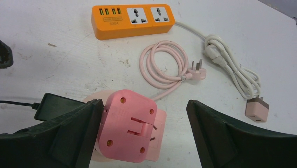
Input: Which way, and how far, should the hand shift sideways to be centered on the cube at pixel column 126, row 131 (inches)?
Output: About 0.7 in to the left, I think.
